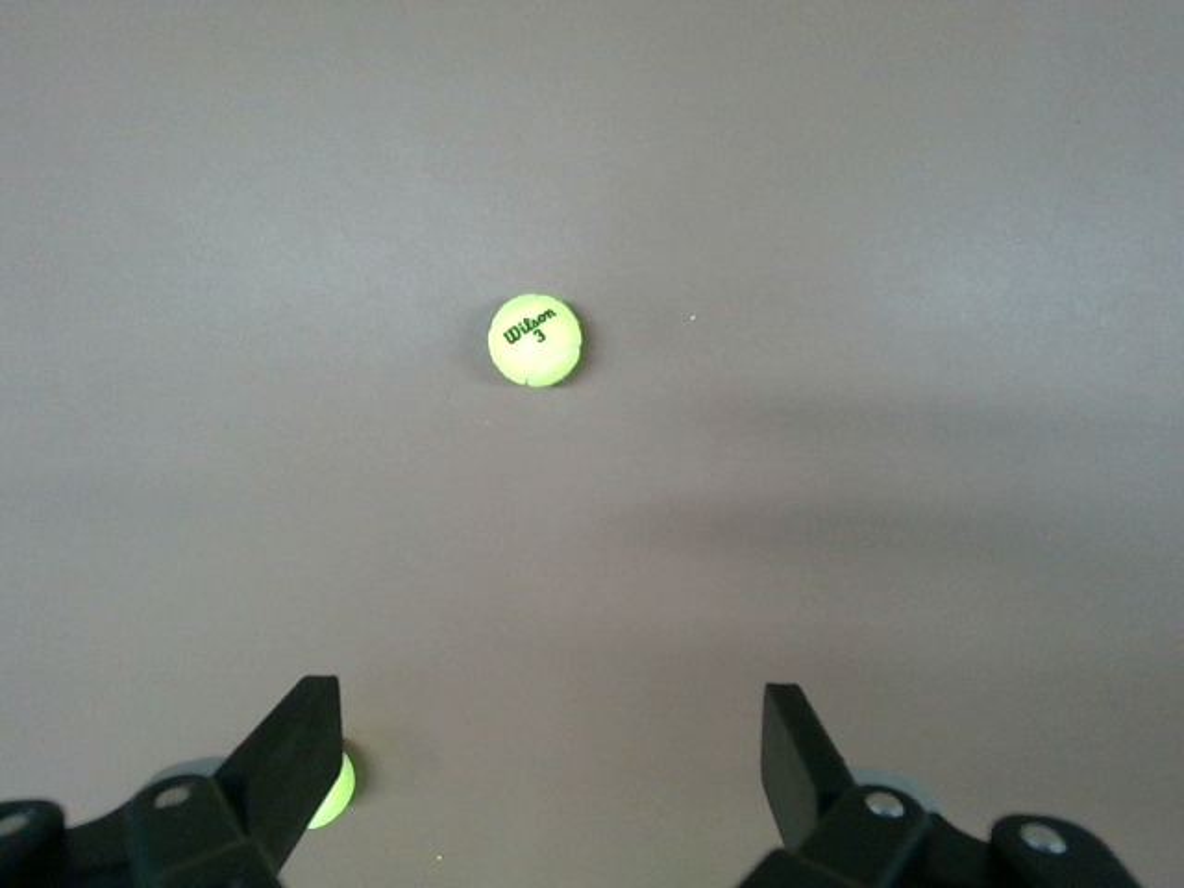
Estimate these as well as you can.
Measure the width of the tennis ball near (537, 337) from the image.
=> ~0.066 metres
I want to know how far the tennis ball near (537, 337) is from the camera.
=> ~0.504 metres
